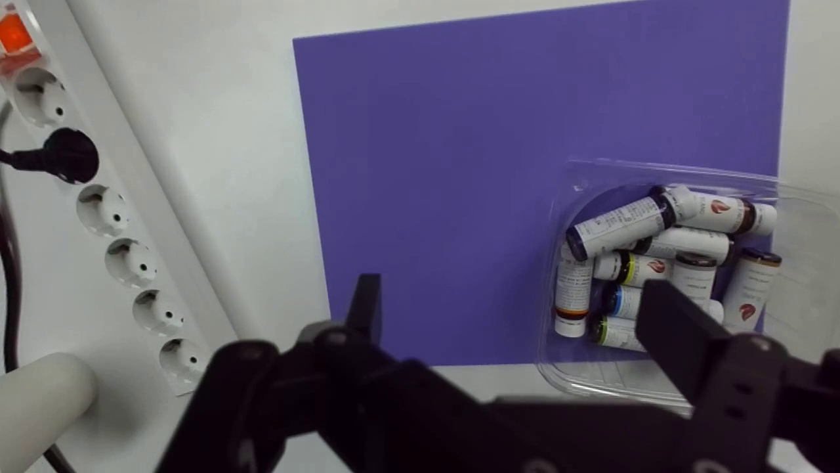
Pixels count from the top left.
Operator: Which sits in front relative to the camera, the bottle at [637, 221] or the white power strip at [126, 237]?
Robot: Closer: the bottle
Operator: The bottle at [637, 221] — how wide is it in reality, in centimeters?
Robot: Probably around 2.2 cm.
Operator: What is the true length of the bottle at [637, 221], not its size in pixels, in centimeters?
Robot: I'd guess 8.1 cm.
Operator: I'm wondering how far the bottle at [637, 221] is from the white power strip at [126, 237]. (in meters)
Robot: That's roughly 0.349 m.
